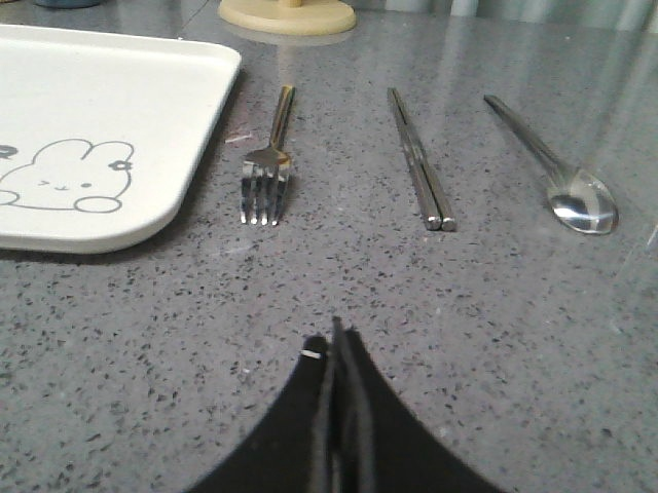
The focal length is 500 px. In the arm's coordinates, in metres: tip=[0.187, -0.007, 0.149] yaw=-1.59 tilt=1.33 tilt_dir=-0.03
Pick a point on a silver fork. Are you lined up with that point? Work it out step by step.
Silver fork: at (268, 165)
Going straight down, the gripper lands at: (333, 479)
Error right in the image ≈ -0.032 m
Error up in the image ≈ 0.150 m
Image right, in the arm's axes = (cos(yaw), sin(yaw)) = (cos(-1.59), sin(-1.59)) = (-0.019, -1.000)
Image up, in the arm's axes = (-sin(yaw), cos(yaw)) = (1.000, -0.019)
Move = error right * image right + error up * image up = -0.032 * (-0.019, -1.000) + 0.150 * (1.000, -0.019) = (0.151, 0.029) m
New position = tip + move = (0.187, -0.007) + (0.151, 0.029) = (0.338, 0.022) m
Length of the move = sqrt(0.151^2 + 0.029^2) = 0.154 m
Lined up (within 0.02 m)? 0.154 >= 0.02, so no
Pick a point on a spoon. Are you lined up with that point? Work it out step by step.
Spoon: at (560, 175)
Going straight down, the gripper lands at: (333, 479)
Error right in the image ≈ 0.134 m
Error up in the image ≈ 0.186 m
Image right, in the arm's axes = (cos(yaw), sin(yaw)) = (cos(-1.59), sin(-1.59)) = (-0.019, -1.000)
Image up, in the arm's axes = (-sin(yaw), cos(yaw)) = (1.000, -0.019)
Move = error right * image right + error up * image up = 0.134 * (-0.019, -1.000) + 0.186 * (1.000, -0.019) = (0.183, -0.138) m
New position = tip + move = (0.187, -0.007) + (0.183, -0.138) = (0.370, -0.145) m
Length of the move = sqrt(0.183^2 + (-0.138)^2) = 0.229 m
Lined up (within 0.02 m)? 0.229 >= 0.02, so no
